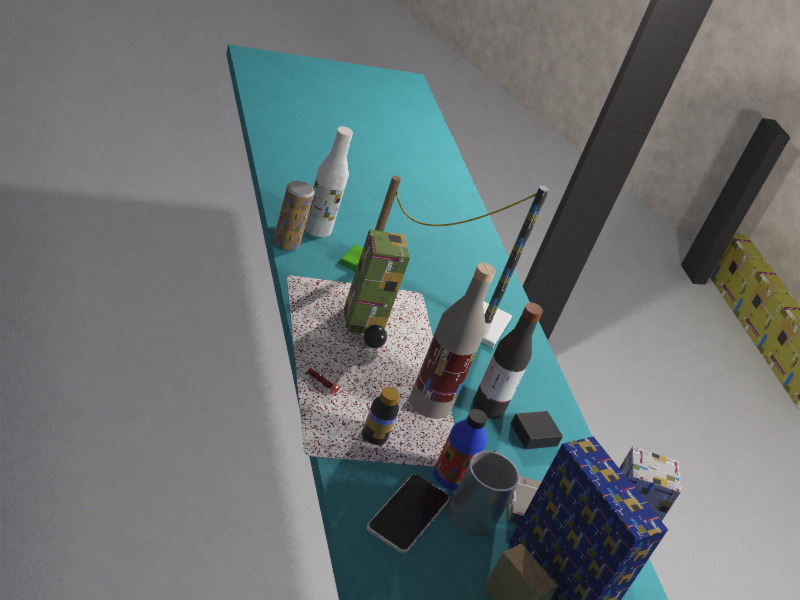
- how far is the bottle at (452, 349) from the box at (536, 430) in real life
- Approximately 0.23m.
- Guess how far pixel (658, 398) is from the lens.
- Approximately 3.57m.
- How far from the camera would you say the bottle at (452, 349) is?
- Approximately 1.74m.
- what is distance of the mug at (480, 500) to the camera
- Approximately 1.62m.
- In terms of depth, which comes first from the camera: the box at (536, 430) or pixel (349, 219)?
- The box at (536, 430).
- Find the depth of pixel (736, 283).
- Approximately 4.11m.
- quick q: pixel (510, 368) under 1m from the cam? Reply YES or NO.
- NO.
